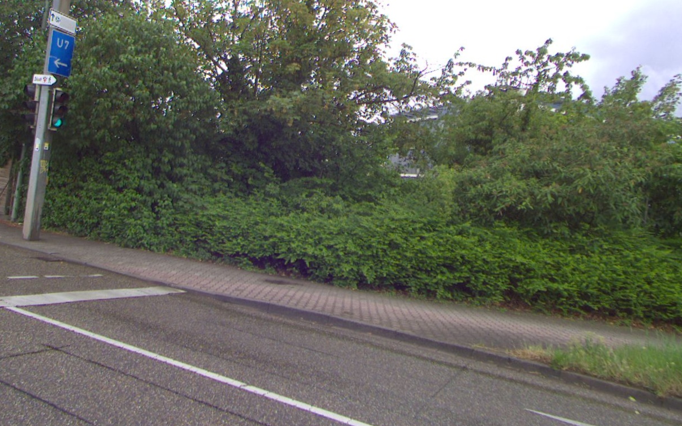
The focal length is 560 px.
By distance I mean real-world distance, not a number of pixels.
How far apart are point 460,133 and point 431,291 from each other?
7.16 meters

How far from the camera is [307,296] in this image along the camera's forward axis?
32.1ft

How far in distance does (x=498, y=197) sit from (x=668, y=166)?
394 cm

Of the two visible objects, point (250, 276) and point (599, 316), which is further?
point (599, 316)

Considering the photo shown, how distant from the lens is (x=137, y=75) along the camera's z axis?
1108 centimetres

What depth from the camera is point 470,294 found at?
12.5 m

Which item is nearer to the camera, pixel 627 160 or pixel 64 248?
pixel 64 248

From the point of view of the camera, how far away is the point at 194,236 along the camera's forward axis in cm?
1234

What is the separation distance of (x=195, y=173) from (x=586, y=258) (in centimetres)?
871

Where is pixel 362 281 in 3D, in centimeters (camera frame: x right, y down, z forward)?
(44, 146, 1258)

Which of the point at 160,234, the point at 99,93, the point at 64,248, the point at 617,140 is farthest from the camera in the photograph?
the point at 617,140

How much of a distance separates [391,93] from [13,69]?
1077 cm

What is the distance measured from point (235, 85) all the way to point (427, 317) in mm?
7802

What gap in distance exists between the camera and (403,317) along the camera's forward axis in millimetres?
9136

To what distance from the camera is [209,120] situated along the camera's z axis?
13.0 meters

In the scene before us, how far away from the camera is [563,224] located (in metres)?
12.3

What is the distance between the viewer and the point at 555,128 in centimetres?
1421

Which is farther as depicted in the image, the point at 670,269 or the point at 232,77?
the point at 232,77

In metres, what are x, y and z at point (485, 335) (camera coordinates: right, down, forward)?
(2.06, 1.70, 8.45)

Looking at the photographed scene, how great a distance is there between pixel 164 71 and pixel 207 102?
4.86 ft

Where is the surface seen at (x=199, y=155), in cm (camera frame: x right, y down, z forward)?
(-361, -139, 1381)

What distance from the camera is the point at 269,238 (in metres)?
12.2

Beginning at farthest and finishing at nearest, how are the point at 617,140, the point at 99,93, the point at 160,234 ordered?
the point at 617,140
the point at 160,234
the point at 99,93
